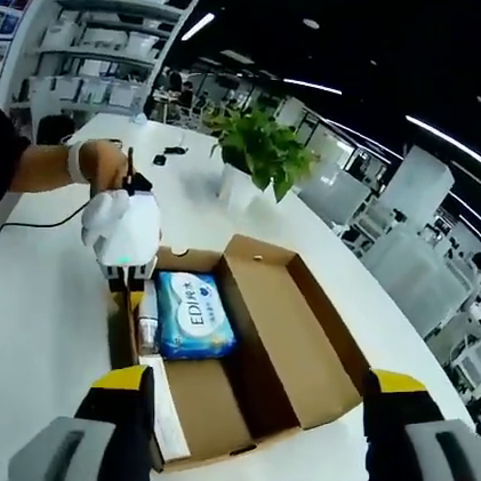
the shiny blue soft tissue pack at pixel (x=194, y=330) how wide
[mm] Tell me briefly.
Edge to edge, the shiny blue soft tissue pack at pixel (x=194, y=330) spans 94 millimeters.
